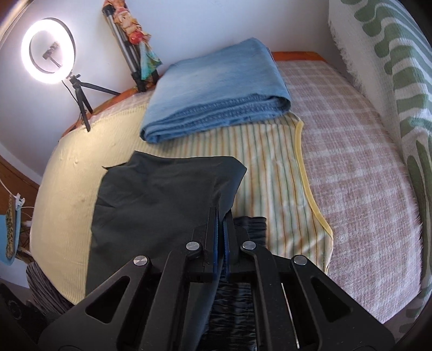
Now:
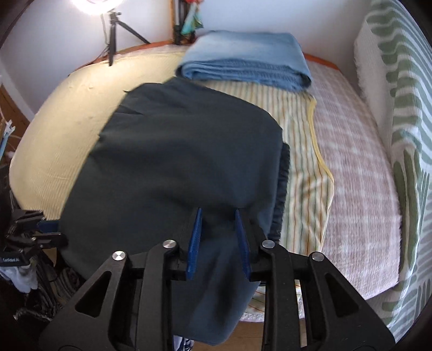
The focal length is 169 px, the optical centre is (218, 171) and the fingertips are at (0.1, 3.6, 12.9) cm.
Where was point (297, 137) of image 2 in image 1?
[284, 189]
